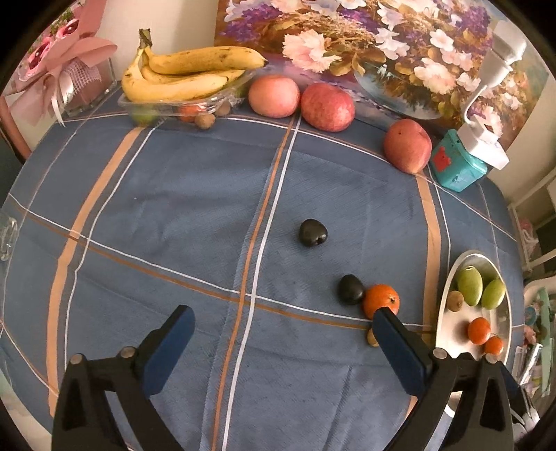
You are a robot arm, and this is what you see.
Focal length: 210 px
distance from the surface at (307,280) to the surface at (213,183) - 13.5 cm
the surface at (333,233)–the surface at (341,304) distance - 6.9 cm
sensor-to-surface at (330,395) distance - 15.1 cm
